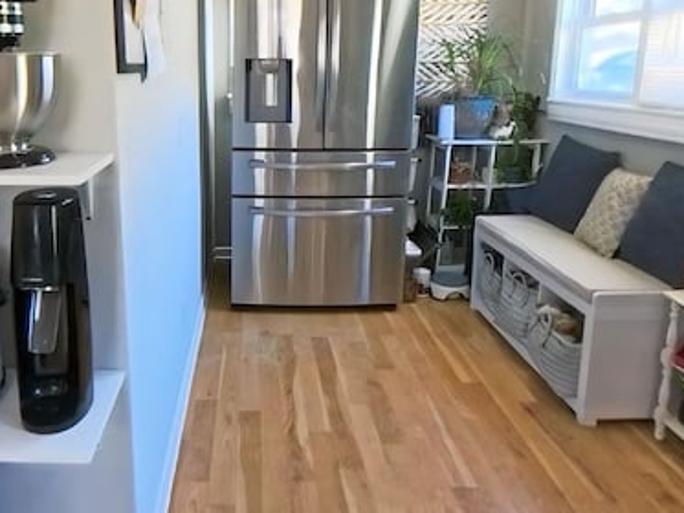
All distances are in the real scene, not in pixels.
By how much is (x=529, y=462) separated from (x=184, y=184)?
1.62 meters

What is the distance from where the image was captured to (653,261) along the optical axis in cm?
255

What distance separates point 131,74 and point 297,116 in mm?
1826

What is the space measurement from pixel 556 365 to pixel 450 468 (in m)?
0.70

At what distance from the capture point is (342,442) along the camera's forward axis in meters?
2.29

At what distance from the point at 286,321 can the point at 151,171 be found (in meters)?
1.83

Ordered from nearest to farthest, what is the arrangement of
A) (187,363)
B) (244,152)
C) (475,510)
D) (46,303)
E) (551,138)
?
1. (46,303)
2. (475,510)
3. (187,363)
4. (244,152)
5. (551,138)

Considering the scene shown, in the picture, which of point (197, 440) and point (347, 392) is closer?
point (197, 440)

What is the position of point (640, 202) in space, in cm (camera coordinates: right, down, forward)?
(123, -24, 273)

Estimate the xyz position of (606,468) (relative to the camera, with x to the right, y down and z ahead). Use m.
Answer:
(0.87, 0.70, 2.29)

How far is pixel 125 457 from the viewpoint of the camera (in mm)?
1387

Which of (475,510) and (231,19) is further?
(231,19)

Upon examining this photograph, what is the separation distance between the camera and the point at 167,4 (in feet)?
6.13

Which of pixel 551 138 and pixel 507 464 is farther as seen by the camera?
pixel 551 138

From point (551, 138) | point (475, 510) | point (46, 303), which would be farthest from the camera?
point (551, 138)

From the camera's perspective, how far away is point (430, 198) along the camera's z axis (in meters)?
3.75

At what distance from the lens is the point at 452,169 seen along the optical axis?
359cm

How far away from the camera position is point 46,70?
38.8 inches

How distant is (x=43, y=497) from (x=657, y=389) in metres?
2.17

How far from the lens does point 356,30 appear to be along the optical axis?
2970 mm

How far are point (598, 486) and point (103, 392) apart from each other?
1.68m

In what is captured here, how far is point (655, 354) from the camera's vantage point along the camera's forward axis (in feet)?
8.06

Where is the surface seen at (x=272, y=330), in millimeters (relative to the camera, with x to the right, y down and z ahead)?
(-379, 382, 3181)
